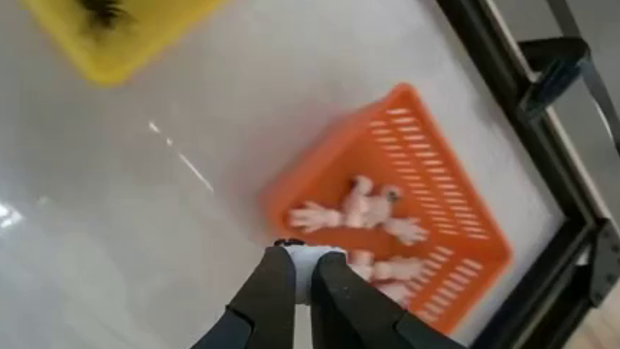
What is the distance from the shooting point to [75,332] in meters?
0.253

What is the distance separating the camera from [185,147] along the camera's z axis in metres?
0.273

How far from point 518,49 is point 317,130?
18.1cm

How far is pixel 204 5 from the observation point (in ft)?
0.700

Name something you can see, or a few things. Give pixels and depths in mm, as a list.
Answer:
- orange basket (388, 253): 346 mm
- tiny white trinket (304, 264): 98 mm

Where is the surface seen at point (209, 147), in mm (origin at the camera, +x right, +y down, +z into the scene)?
(-61, -16, 280)

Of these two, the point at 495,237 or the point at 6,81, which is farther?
the point at 495,237

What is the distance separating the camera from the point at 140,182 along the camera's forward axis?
0.262 metres

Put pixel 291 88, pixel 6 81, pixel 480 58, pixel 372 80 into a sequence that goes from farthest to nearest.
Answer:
pixel 480 58, pixel 372 80, pixel 291 88, pixel 6 81

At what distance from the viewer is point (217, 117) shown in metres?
0.280

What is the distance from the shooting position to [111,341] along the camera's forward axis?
0.862 feet

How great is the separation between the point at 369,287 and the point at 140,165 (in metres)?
0.209

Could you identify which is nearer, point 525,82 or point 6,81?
point 6,81

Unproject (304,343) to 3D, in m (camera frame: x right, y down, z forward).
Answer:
(-0.004, 0.120, 0.328)

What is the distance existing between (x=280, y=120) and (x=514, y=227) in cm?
23.7

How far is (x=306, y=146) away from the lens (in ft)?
1.018

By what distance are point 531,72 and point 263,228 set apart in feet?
0.802

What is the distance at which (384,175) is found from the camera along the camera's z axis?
33.7 centimetres
